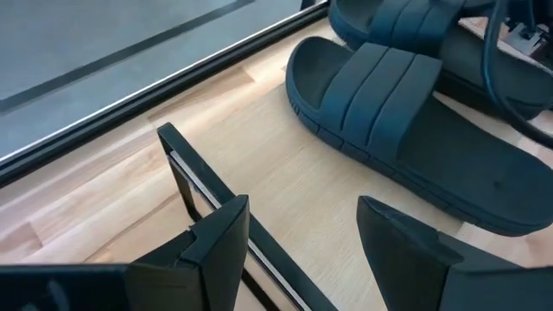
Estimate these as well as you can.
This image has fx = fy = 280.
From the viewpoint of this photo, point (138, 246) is 32 cm away.
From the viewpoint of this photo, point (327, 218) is 21 cm away.
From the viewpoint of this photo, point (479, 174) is 23 cm away.
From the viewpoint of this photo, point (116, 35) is 168 cm away.
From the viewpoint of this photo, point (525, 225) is 19 cm away.
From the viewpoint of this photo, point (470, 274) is 5 cm away.
